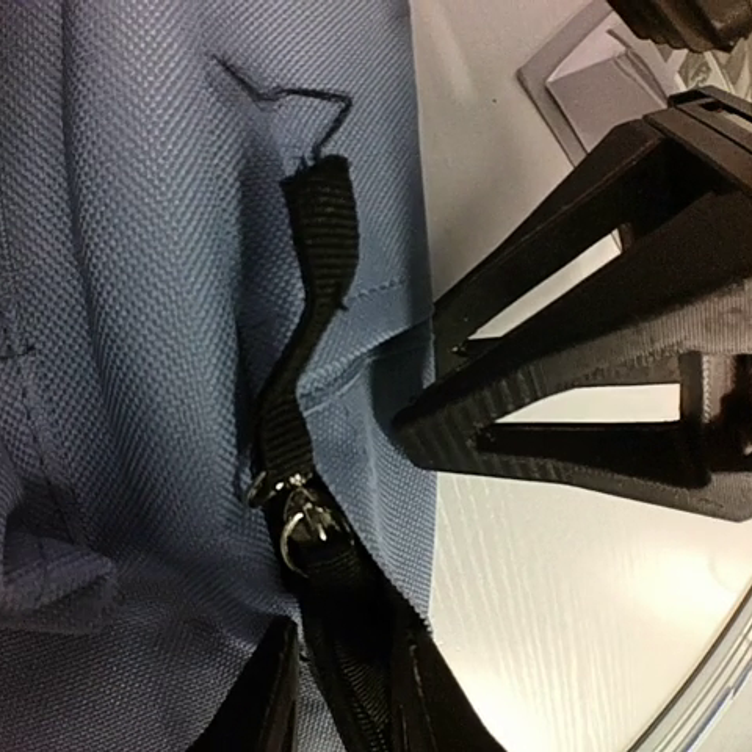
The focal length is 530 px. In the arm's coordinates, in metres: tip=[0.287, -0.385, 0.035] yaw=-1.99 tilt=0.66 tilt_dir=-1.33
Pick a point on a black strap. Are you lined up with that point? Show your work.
Black strap: at (318, 235)
Where the gripper would land, going straight down: (355, 636)
Offset right in the image ≈ -0.007 m
Offset up in the image ≈ 0.073 m
Image right, in the arm's axes = (cos(yaw), sin(yaw)) = (cos(-1.99), sin(-1.99)) = (-0.407, -0.913)
Image up, in the arm's axes = (-sin(yaw), cos(yaw)) = (0.913, -0.407)
Move = offset right * image right + offset up * image up = -0.007 * (-0.407, -0.913) + 0.073 * (0.913, -0.407) = (0.069, -0.023) m
New position = tip + move = (0.287, -0.385) + (0.069, -0.023) = (0.356, -0.408) m
Distance to move = sqrt(0.069^2 + (-0.023)^2) = 0.073 m
Lined up (within 0.02 m)? 0.073 >= 0.02, so no
